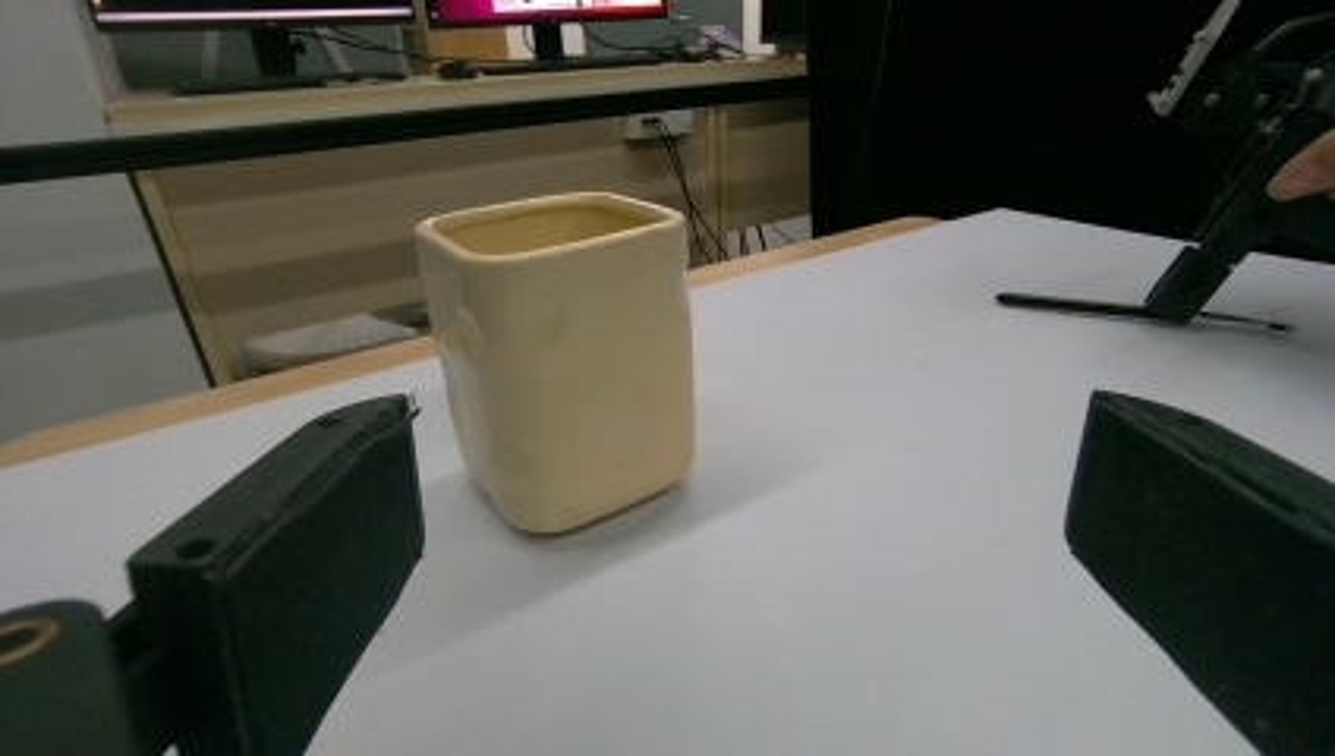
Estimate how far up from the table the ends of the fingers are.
107mm
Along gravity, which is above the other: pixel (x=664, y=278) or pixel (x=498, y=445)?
pixel (x=664, y=278)
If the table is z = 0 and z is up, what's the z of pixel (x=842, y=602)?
0mm
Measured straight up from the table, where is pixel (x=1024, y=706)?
0mm
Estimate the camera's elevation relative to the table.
164mm
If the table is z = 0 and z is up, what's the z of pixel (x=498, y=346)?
81mm
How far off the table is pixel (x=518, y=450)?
41mm
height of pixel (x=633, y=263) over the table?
101mm
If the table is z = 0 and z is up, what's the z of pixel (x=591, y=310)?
88mm
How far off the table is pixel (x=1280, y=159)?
99mm
